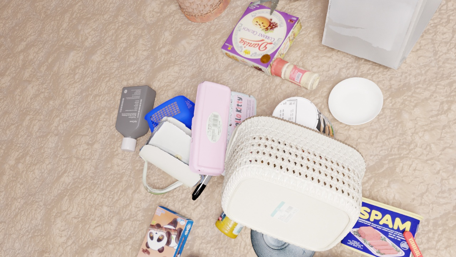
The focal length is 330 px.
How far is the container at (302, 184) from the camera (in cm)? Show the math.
Edges: (225, 160), (361, 207)
Physical span ≈ 24.7 cm
Span in pixels = √((361 - 225)² + (207 - 160)²) = 144 px
Depth = focal length × physical span / span in pixels = 330 × 24.7 / 144 = 56.6 cm
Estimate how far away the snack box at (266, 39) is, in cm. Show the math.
Edges: (279, 10), (244, 64)
Physical span ≈ 15.5 cm
Span in pixels = √((279 - 244)² + (64 - 10)²) = 64 px
Depth = focal length × physical span / span in pixels = 330 × 15.5 / 64 = 79.9 cm
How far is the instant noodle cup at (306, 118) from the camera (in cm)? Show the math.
Edges: (272, 111), (334, 133)
Physical span ≈ 13.0 cm
Span in pixels = √((334 - 272)² + (133 - 111)²) = 66 px
Depth = focal length × physical span / span in pixels = 330 × 13.0 / 66 = 65.0 cm
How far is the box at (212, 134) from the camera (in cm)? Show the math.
Edges: (214, 82), (206, 175)
Physical span ≈ 20.1 cm
Span in pixels = √((214 - 206)² + (175 - 82)²) = 93 px
Depth = focal length × physical span / span in pixels = 330 × 20.1 / 93 = 71.3 cm
